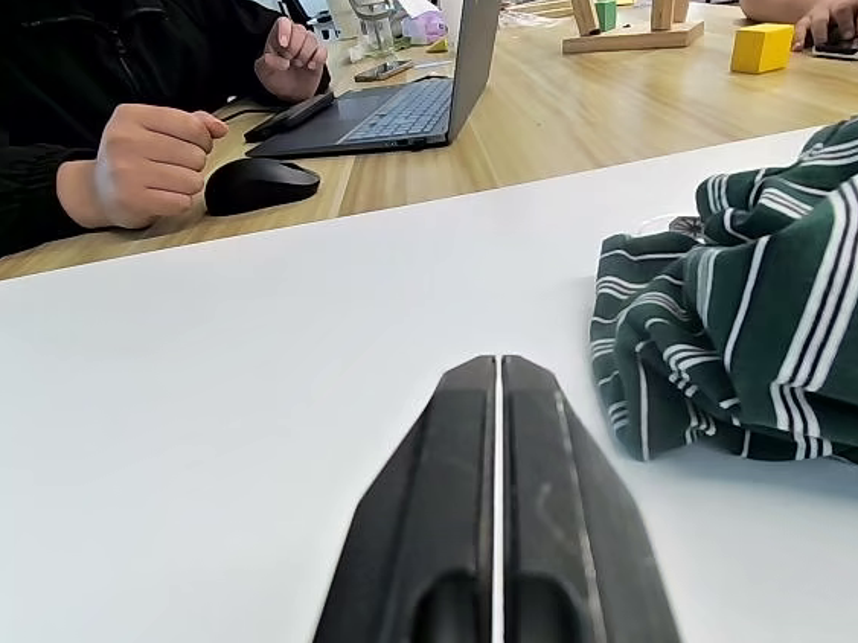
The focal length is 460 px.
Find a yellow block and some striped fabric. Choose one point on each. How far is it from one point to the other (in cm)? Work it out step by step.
Yellow block: pixel (762, 46), depth ≈ 52.7 cm
Striped fabric: pixel (796, 335), depth ≈ 12.2 cm
Difference in the image plane ≈ 39.5 cm
Depth difference = 52.7 - 12.2 = 40.5 cm
Straight-line distance = √(difference in the image plane² + depth difference²) = √(39.5² + 40.5²) = 56.6 cm
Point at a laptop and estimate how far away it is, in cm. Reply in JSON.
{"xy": [416, 115], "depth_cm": 55.4}
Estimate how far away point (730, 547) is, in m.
0.134
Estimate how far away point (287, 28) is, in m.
0.664
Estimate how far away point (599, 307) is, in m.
0.206
